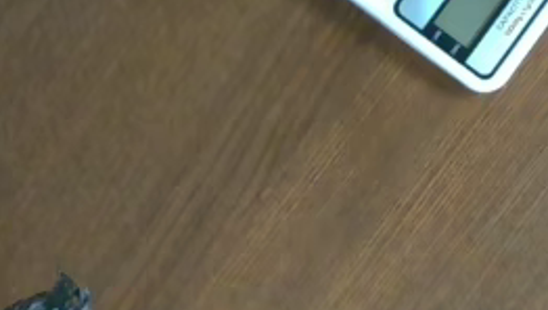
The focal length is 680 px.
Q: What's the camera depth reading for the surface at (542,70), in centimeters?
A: 30.6 centimetres.
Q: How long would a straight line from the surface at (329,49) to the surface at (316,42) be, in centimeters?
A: 0.7 centimetres.
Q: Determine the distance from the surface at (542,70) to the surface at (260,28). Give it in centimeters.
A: 13.9 centimetres.
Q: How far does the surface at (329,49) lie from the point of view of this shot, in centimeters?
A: 33.0 centimetres.
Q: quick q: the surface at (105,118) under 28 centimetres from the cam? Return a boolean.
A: False
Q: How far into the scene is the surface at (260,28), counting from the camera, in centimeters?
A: 33.8 centimetres.
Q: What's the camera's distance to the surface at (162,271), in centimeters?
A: 35.2 centimetres.
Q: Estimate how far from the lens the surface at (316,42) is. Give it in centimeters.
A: 33.2 centimetres.
